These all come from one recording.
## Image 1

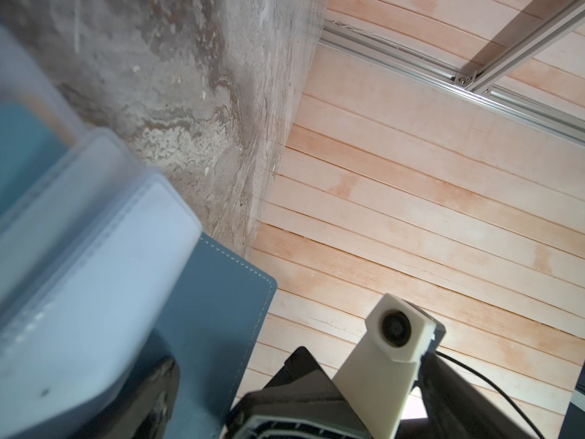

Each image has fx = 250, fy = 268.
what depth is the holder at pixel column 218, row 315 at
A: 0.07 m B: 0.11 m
B

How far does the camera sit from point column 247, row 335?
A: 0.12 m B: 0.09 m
A

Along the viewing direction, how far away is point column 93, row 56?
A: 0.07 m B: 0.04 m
A

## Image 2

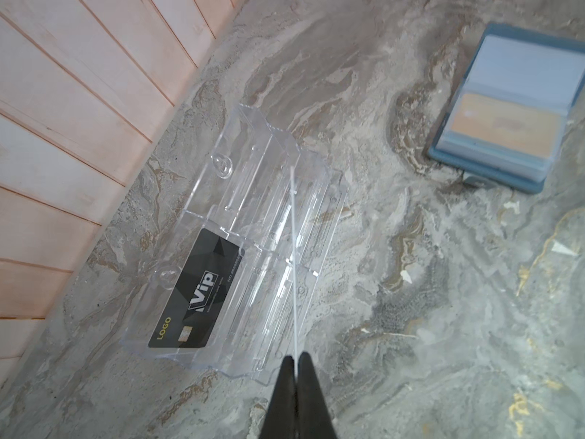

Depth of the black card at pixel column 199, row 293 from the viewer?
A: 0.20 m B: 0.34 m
A

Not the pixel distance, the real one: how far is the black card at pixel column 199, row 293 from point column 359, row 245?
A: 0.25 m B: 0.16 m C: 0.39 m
B

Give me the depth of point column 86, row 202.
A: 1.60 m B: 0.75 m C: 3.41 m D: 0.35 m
D

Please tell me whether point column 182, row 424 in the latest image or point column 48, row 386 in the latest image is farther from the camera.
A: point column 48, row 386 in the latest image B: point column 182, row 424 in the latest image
A

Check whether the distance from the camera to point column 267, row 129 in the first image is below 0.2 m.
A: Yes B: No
B

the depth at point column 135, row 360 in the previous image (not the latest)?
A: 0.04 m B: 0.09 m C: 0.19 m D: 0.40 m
B

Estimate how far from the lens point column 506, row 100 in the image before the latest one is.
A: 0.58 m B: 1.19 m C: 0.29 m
A

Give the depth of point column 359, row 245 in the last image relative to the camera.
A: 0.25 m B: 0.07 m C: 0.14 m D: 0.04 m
A

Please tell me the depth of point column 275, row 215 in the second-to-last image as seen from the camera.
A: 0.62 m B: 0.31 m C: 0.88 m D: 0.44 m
A

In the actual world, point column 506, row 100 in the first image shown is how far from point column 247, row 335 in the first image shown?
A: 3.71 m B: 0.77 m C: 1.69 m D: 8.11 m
B

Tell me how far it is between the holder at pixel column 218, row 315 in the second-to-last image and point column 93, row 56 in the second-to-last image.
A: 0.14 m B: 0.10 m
B

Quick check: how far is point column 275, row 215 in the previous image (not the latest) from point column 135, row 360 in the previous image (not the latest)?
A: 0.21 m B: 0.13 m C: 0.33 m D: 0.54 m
D

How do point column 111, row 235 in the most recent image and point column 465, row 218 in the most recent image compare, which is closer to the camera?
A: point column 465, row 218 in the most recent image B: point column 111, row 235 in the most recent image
A

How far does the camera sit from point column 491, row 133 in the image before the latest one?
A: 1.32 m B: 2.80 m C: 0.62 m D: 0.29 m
C

